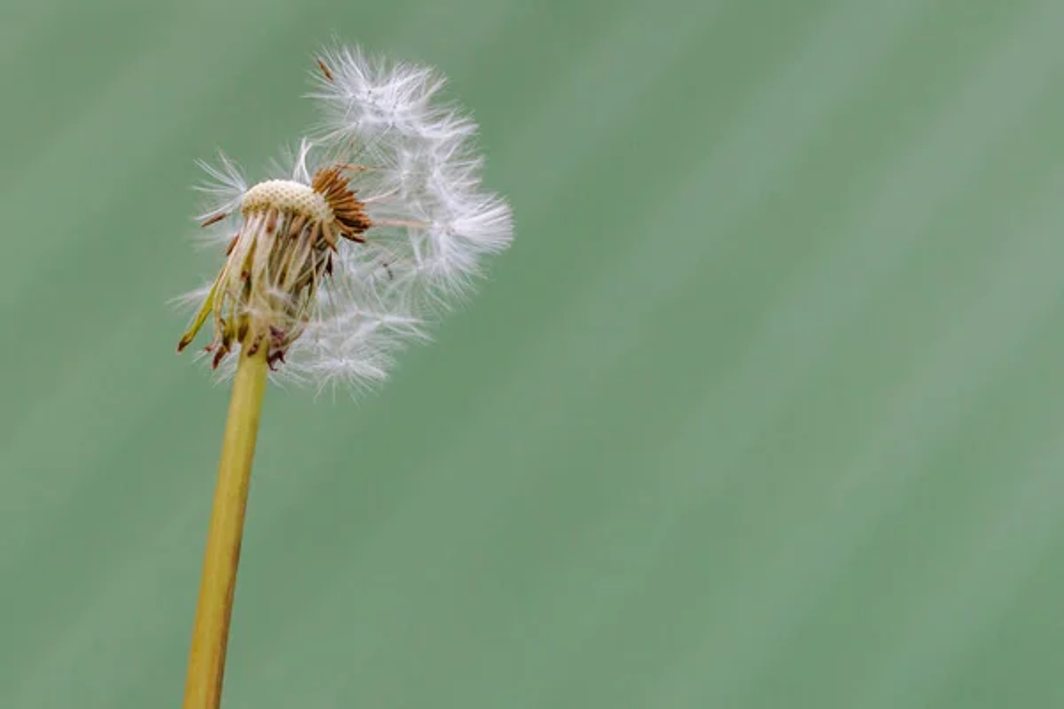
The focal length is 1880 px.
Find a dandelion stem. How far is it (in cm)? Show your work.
Pixel: (226, 532)
Opposite edges: (197, 706), (261, 348)
Span in the image = √((261 - 197)² + (706 - 348)²) = 364 px
Actual span ≈ 3.9 cm
Depth = focal length · actual span / span in the image = 1880 · 3.9 / 364 = 20.1 cm
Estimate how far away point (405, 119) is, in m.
0.24
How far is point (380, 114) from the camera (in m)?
0.24
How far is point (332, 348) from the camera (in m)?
0.23
